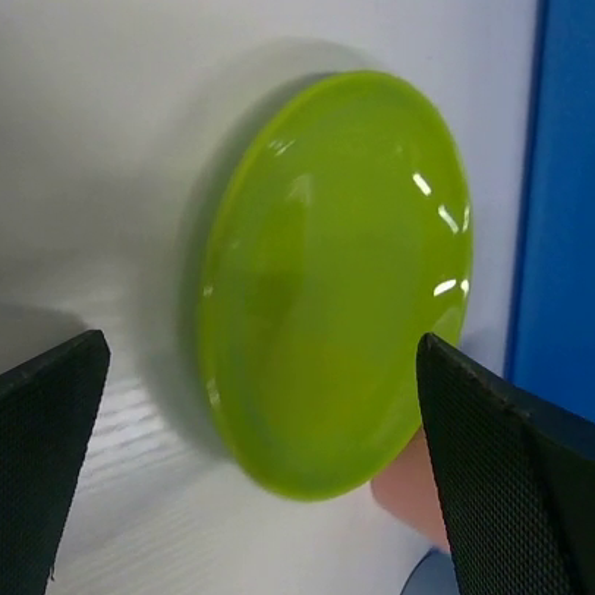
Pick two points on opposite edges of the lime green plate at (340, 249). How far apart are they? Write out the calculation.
Real span: about 14.7 cm
Opposite edges: (304, 499), (365, 72)
Span in pixels = sqrt((365 - 304)^2 + (499 - 72)^2) = 431 px
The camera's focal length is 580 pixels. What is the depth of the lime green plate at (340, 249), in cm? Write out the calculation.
Depth = focal length * real span / span in pixels = 580 * 14.7 / 431 = 19.8 cm
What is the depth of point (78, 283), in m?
0.144
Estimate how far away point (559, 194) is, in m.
0.305
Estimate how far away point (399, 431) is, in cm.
23.7
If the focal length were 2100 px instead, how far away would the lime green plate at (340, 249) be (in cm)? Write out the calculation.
Depth = focal length * real span / span in pixels = 2100 * 14.7 / 431 = 71.6 cm
